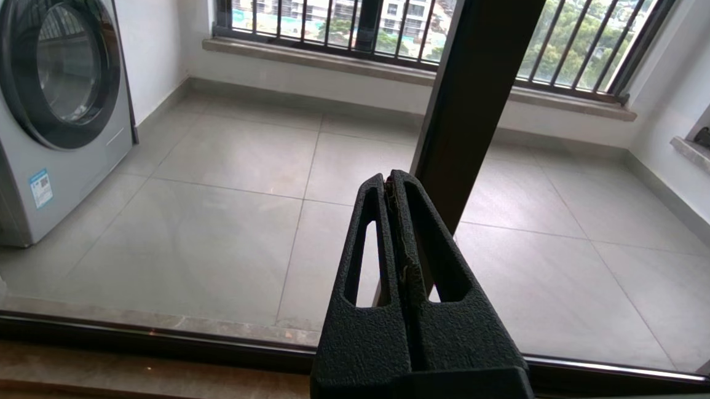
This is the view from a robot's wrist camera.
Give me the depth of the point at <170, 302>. That's 107.5 cm.
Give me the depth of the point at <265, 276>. That's 120.1 cm.
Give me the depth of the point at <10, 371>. That's 85.5 cm.
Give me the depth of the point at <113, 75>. That's 125.1 cm.
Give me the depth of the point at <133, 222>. That's 125.8 cm.
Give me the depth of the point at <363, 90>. That's 211.8 cm.
